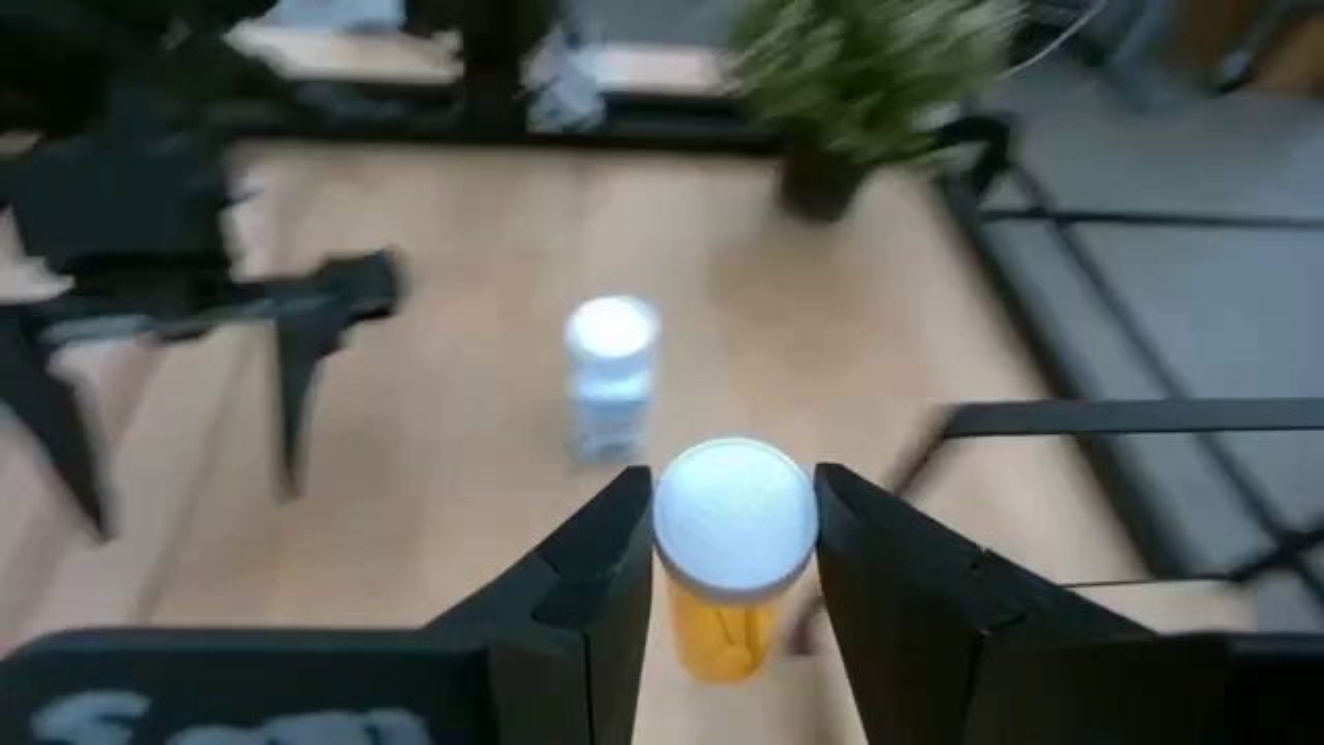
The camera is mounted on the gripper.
How much is the width of the bottle at (x=613, y=321)? Report lengths in inches.
=> 1.6
Which is further off, the white cap at (x=733, y=499) or the bottle at (x=613, y=321)?
=> bottle
